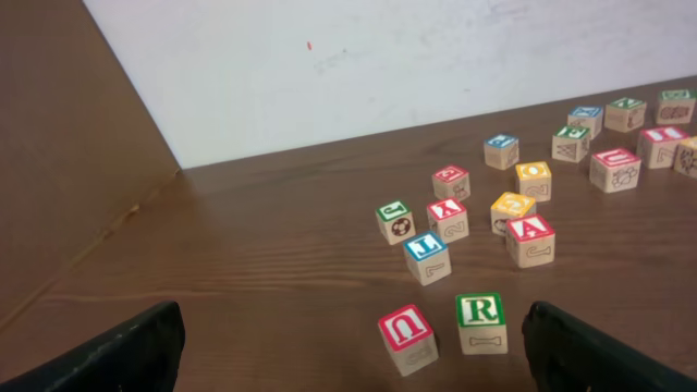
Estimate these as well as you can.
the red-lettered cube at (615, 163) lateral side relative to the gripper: right
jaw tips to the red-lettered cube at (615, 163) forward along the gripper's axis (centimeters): 24.2
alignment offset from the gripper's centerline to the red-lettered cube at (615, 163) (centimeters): right: 25.1, down: 4.6
